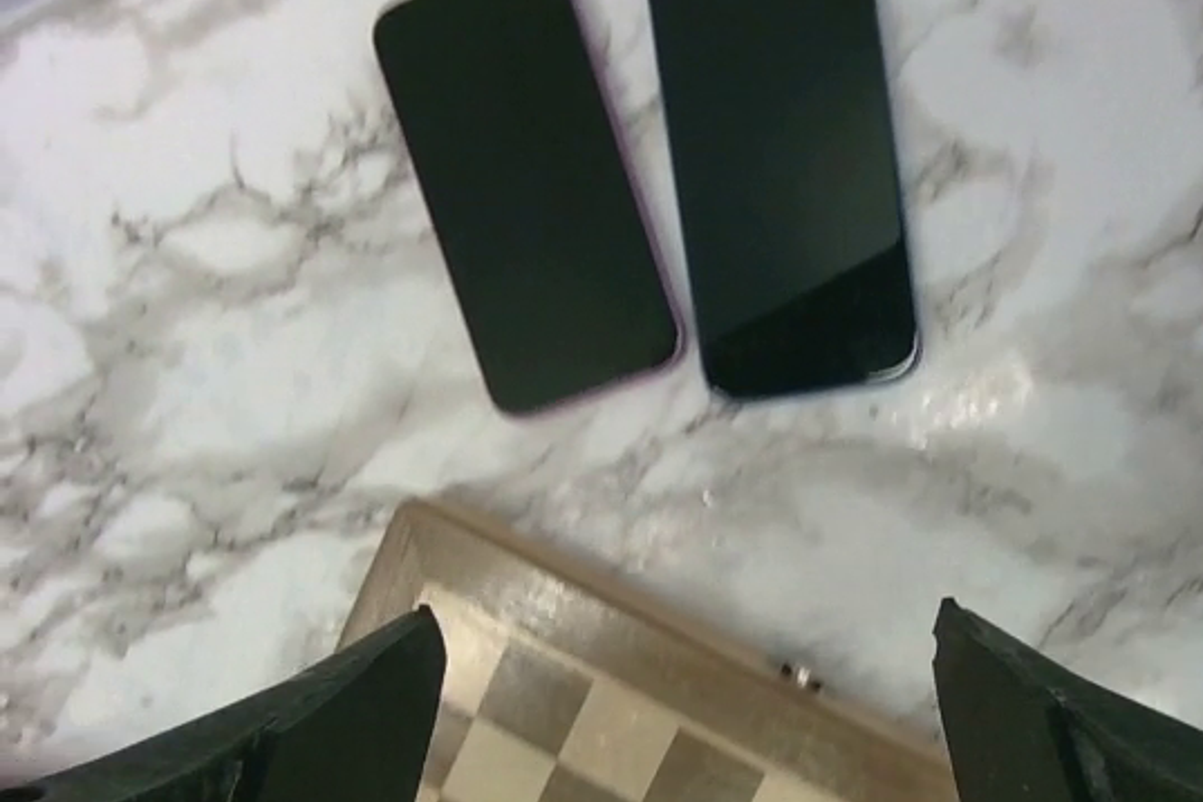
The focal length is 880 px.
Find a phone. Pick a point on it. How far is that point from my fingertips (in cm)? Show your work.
Where the fingertips would meet: at (686, 632), depth ≈ 14.9 cm
Phone: at (505, 124), depth ≈ 29.1 cm
Forward = object depth − fingertip depth = 29.1 − 14.9 = 14.2 cm
Right of the fingertips ≈ -6.6 cm
Down from the fingertips ≈ -15.0 cm
Total distance = √(forward² + right² + down²) = √(14.2² + (-6.6)² + (-15.0)²) = 21.7 cm
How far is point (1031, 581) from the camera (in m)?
0.283
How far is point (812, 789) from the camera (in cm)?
27.3
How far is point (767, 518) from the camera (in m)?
0.294
